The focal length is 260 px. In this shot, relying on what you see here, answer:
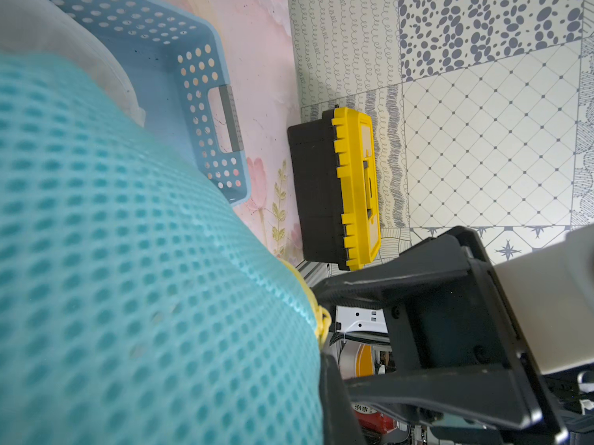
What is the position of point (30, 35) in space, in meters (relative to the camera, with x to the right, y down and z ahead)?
(-0.202, -0.134, 0.216)

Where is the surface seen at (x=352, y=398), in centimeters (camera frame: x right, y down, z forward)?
(2.2, 6.4, 10.3)

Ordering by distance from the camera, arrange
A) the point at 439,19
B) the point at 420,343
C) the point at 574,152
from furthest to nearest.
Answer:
the point at 439,19
the point at 574,152
the point at 420,343

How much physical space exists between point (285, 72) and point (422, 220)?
1.653 ft

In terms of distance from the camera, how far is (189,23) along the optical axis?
0.319 meters

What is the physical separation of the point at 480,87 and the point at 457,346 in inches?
25.65

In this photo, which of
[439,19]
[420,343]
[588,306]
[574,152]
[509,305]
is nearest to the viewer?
[588,306]

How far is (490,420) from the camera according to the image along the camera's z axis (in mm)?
103

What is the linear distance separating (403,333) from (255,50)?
57.7cm

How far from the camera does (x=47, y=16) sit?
0.217m

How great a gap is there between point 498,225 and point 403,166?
26.4 centimetres

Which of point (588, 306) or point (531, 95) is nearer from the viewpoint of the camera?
point (588, 306)

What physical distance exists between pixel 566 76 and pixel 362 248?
20.80 inches

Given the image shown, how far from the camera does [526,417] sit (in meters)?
0.105

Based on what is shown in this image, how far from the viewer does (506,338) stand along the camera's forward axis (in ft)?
0.390

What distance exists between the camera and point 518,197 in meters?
0.582

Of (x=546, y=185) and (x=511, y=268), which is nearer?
(x=511, y=268)

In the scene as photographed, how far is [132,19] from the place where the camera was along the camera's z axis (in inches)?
11.43

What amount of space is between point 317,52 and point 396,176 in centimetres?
39.6

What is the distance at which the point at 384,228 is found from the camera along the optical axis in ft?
2.470

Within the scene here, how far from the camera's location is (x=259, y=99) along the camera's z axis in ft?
1.846

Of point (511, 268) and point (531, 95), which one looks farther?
point (531, 95)

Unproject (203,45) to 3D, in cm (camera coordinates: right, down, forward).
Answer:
(-11.7, -21.2, 34.6)
